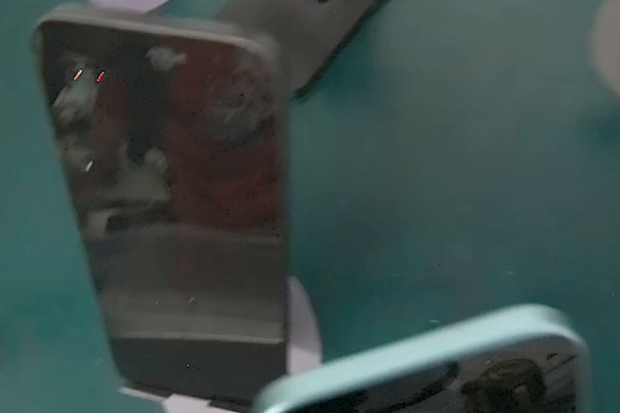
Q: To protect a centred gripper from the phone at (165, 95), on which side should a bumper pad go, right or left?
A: Left.
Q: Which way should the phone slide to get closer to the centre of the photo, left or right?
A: Right.
